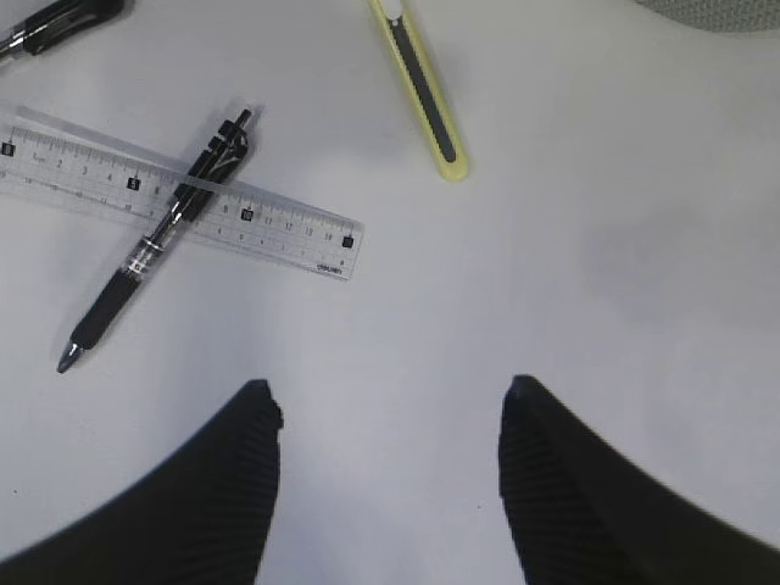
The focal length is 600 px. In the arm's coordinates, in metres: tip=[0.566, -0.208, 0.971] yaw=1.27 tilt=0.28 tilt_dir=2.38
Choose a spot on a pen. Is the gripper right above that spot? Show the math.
Pen: at (221, 159)
Spot straight below the gripper: (333, 258)
Error right in the image ~ -0.052 m
Error up in the image ~ 0.048 m
Image right, in the arm's axes = (cos(yaw), sin(yaw)) = (cos(1.27), sin(1.27)) = (0.296, 0.955)
Image up, in the arm's axes = (-sin(yaw), cos(yaw)) = (-0.955, 0.296)
Move = error right * image right + error up * image up = -0.052 * (0.296, 0.955) + 0.048 * (-0.955, 0.296) = (-0.061, -0.035) m
Goal = tip + move = (0.566, -0.208) + (-0.061, -0.035) = (0.505, -0.243) m
Length of the move = sqrt((-0.061)**2 + (-0.035)**2) = 0.070 m
Lined up (within 0.02 m)? 0.070 >= 0.02, so no
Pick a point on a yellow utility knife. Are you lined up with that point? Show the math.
Yellow utility knife: at (396, 24)
Spot straight below the gripper: (333, 258)
Error right in the image ~ 0.031 m
Error up in the image ~ 0.110 m
Image right, in the arm's axes = (cos(yaw), sin(yaw)) = (cos(1.27), sin(1.27)) = (0.296, 0.955)
Image up, in the arm's axes = (-sin(yaw), cos(yaw)) = (-0.955, 0.296)
Move = error right * image right + error up * image up = 0.031 * (0.296, 0.955) + 0.110 * (-0.955, 0.296) = (-0.096, 0.062) m
Goal = tip + move = (0.566, -0.208) + (-0.096, 0.062) = (0.470, -0.146) m
Length of the move = sqrt((-0.096)**2 + 0.062**2) = 0.114 m
Lined up (within 0.02 m)? 0.114 >= 0.02, so no
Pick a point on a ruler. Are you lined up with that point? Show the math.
Ruler: at (53, 170)
Spot straight below the gripper: (333, 258)
Error right in the image ~ -0.120 m
Error up in the image ~ 0.042 m
Image right, in the arm's axes = (cos(yaw), sin(yaw)) = (cos(1.27), sin(1.27)) = (0.296, 0.955)
Image up, in the arm's axes = (-sin(yaw), cos(yaw)) = (-0.955, 0.296)
Move = error right * image right + error up * image up = -0.120 * (0.296, 0.955) + 0.042 * (-0.955, 0.296) = (-0.076, -0.102) m
Goal = tip + move = (0.566, -0.208) + (-0.076, -0.102) = (0.490, -0.310) m
Length of the move = sqrt((-0.076)**2 + (-0.102)**2) = 0.127 m
Lined up (within 0.02 m)? 0.127 >= 0.02, so no
